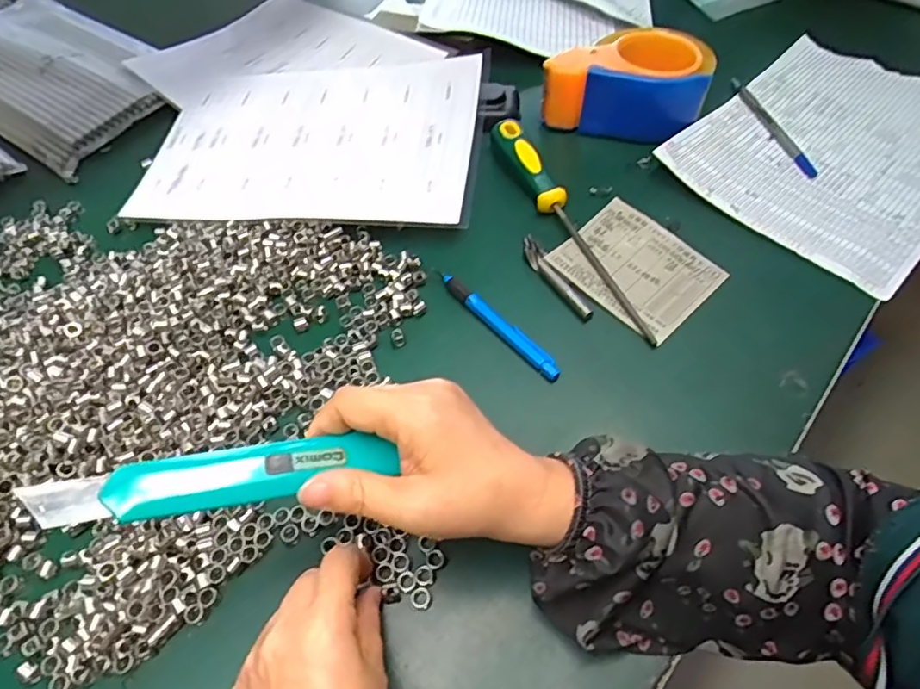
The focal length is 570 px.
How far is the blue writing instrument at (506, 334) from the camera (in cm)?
41.2
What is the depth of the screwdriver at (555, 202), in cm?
45.4
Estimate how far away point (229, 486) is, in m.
0.242
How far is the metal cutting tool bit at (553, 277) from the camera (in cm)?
43.5
